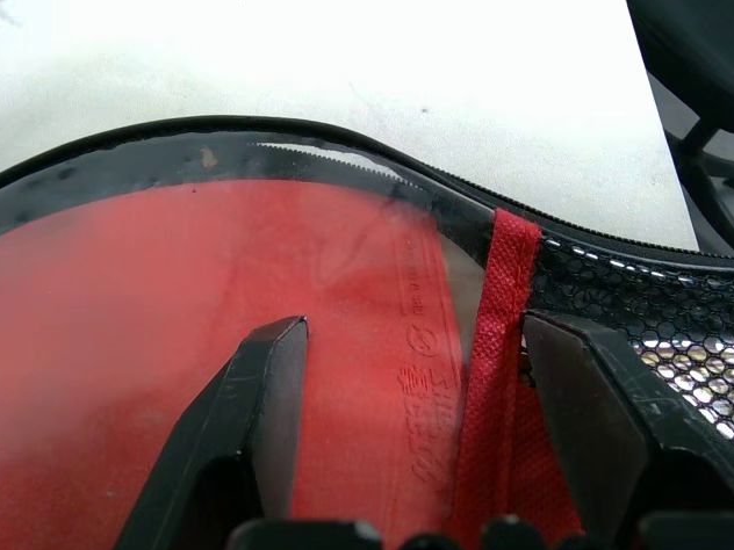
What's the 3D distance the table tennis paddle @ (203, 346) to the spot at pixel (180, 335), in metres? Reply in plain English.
The segment joining the table tennis paddle @ (203, 346) and the spot at pixel (180, 335) has a length of 0.006 metres.
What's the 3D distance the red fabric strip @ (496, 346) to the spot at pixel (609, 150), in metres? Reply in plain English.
The segment joining the red fabric strip @ (496, 346) and the spot at pixel (609, 150) has a length of 0.104 metres.
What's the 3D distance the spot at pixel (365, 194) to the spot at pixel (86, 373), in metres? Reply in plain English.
The segment joining the spot at pixel (365, 194) and the spot at pixel (86, 373) has a length of 0.081 metres.
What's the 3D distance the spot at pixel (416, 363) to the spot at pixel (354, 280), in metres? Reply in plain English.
The segment joining the spot at pixel (416, 363) and the spot at pixel (354, 280) has a length of 0.027 metres.
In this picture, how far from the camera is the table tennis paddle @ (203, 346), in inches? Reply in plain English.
The camera is separated from the table tennis paddle @ (203, 346) by 4.2 inches.
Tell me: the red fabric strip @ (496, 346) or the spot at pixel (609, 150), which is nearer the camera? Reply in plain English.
In the comparison between the red fabric strip @ (496, 346) and the spot at pixel (609, 150), the closer to the camera is the red fabric strip @ (496, 346).
